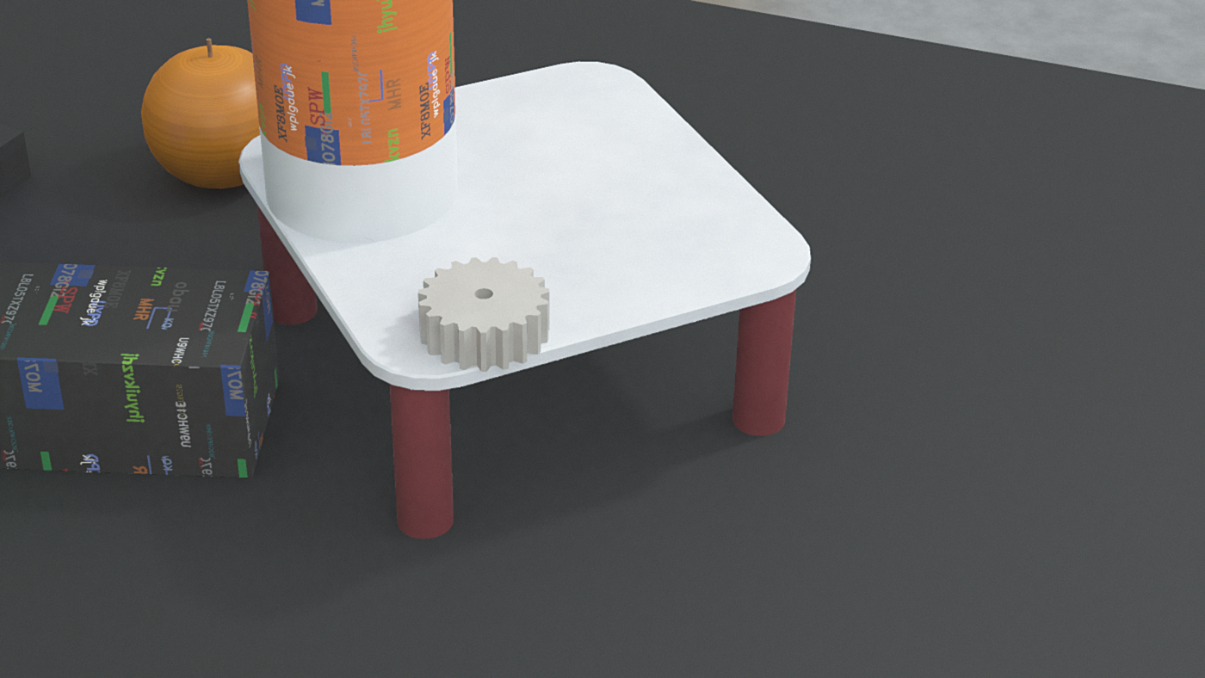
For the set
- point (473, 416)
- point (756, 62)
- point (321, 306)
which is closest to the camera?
point (473, 416)

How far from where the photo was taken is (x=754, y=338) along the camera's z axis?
940 millimetres

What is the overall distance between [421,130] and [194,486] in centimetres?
19.0

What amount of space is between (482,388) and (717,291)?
0.149 metres

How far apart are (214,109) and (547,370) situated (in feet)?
0.769

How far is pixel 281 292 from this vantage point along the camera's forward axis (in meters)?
1.025

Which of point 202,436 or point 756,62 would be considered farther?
point 756,62

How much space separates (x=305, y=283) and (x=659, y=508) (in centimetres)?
22.2

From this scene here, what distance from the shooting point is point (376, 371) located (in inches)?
33.86

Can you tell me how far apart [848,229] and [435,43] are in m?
0.306

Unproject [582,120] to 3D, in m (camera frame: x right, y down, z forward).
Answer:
(-0.010, -0.107, 1.019)

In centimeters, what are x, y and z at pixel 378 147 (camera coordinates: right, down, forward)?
(-9.7, -8.3, 90.2)

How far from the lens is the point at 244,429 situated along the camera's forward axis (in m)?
0.924

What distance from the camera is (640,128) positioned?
3.325ft

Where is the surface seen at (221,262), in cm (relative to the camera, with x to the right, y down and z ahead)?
(-19.7, -3.9, 108.0)

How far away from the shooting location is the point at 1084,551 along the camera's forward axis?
0.910 m

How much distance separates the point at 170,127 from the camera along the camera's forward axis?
3.587ft

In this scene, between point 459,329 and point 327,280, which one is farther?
point 327,280

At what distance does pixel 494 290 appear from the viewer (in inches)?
34.11

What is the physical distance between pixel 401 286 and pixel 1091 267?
390 millimetres

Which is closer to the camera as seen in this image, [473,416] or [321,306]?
[473,416]

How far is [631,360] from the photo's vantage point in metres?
1.017

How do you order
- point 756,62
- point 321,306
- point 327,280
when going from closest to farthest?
point 327,280 < point 321,306 < point 756,62
